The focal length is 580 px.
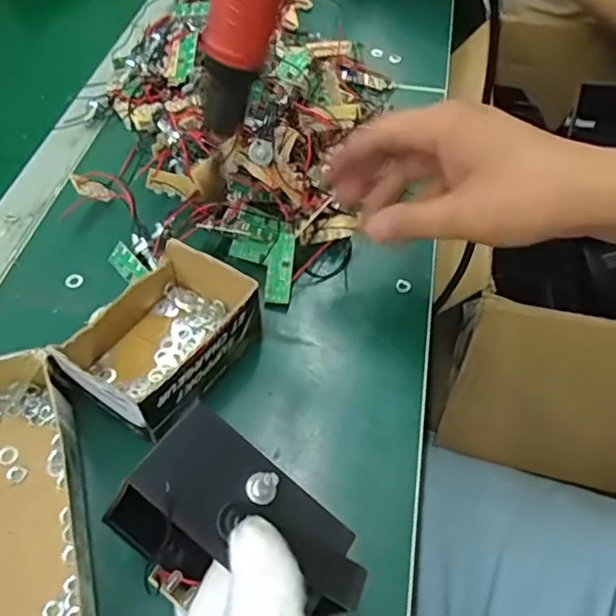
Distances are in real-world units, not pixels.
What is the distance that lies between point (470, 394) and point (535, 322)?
0.10 metres

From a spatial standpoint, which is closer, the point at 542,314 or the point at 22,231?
the point at 542,314

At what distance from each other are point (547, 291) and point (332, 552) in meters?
0.32

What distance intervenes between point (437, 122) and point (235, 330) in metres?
0.16

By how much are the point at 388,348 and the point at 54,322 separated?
223mm

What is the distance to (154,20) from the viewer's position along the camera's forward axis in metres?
0.53

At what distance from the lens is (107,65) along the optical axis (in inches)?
21.79

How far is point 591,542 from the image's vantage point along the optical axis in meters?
0.44

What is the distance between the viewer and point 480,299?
1.318 ft

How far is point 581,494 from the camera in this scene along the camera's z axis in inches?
19.46

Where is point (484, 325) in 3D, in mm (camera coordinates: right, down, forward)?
(124, 12, 406)

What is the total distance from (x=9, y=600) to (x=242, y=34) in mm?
302

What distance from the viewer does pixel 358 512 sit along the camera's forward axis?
321 millimetres

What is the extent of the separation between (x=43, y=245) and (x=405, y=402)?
28.8 centimetres

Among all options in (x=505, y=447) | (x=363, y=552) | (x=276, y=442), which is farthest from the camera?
(x=505, y=447)

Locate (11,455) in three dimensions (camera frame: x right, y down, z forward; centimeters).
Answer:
(-16.8, 8.4, 32.9)

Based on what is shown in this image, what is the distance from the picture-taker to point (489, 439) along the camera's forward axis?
501 mm

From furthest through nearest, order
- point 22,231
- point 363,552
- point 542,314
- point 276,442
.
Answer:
point 22,231 → point 542,314 → point 276,442 → point 363,552

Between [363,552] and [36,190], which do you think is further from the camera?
[36,190]

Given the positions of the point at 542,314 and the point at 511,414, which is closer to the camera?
the point at 542,314

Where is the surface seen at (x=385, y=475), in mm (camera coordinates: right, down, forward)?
(45, 97, 337)

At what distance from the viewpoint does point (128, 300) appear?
370mm

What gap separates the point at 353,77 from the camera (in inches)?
21.44
